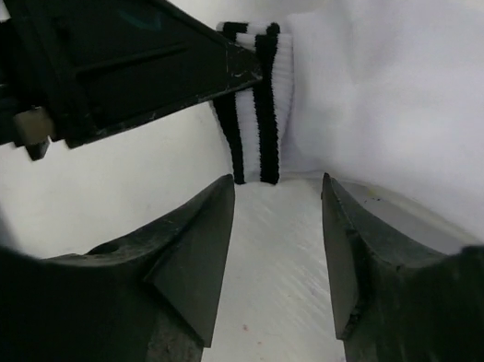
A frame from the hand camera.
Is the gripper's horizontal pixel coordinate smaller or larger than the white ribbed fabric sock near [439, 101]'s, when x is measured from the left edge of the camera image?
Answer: Smaller.
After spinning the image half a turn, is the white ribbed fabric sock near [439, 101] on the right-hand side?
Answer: No.
